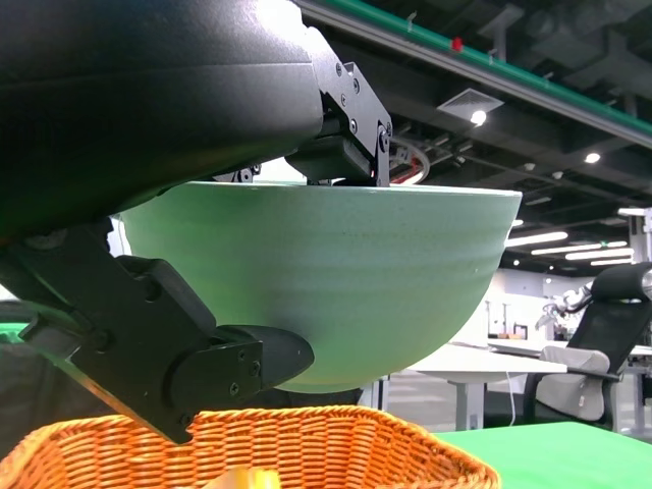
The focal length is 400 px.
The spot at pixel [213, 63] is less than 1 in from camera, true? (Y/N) N
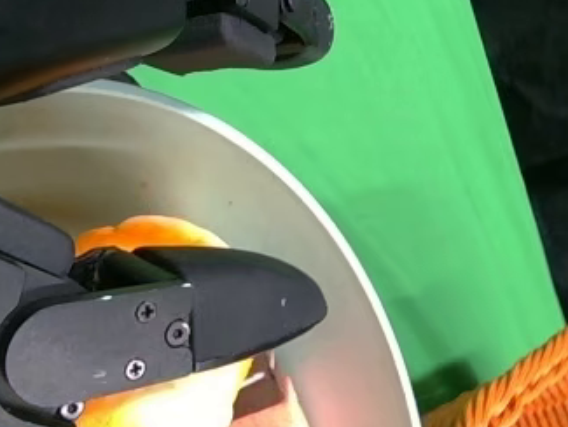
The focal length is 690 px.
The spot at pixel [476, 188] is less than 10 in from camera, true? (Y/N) N
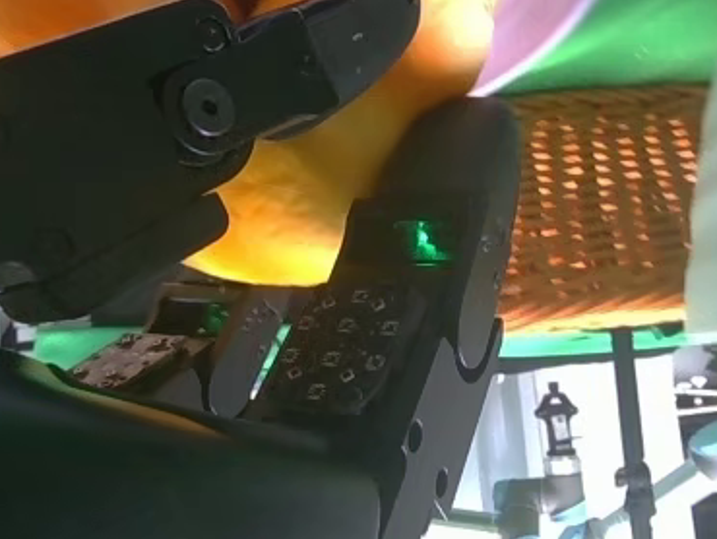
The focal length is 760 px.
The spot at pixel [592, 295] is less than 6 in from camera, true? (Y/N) N
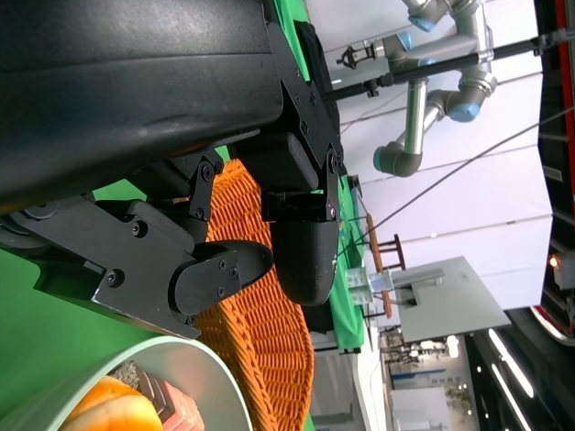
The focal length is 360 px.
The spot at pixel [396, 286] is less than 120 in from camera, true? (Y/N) Y
